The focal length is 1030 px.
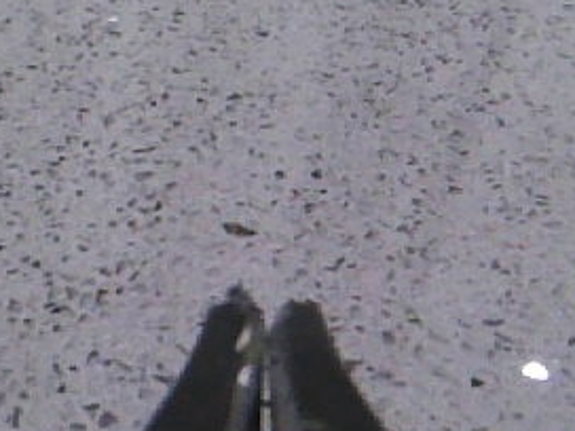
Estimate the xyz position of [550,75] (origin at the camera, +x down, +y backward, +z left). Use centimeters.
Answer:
(-3.4, -24.7, -6.3)

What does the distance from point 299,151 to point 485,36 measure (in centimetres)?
7.1

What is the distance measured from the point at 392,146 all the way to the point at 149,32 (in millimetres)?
63

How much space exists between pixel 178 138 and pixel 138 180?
0.050 feet

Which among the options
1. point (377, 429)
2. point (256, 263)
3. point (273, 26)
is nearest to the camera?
point (377, 429)

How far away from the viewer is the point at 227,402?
92mm

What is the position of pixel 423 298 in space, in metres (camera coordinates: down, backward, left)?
(0.015, -0.188, -0.024)

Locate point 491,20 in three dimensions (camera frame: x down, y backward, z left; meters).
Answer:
(-0.050, -0.262, -0.052)

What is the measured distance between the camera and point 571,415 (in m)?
0.174

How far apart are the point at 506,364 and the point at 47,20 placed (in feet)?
0.414

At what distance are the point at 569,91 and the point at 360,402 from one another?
0.554 ft

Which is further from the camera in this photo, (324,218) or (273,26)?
(273,26)

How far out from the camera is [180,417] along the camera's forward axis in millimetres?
91

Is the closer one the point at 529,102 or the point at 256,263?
the point at 256,263

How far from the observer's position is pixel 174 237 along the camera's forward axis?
0.619 ft

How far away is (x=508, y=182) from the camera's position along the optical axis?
0.706ft

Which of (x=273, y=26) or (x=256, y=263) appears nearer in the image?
(x=256, y=263)

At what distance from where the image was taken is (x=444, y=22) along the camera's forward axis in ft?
0.846

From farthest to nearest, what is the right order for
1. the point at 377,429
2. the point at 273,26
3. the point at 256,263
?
the point at 273,26 → the point at 256,263 → the point at 377,429

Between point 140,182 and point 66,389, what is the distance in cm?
4.9

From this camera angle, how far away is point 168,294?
0.587ft

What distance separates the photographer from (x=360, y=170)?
0.211m

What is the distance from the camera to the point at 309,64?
0.773ft
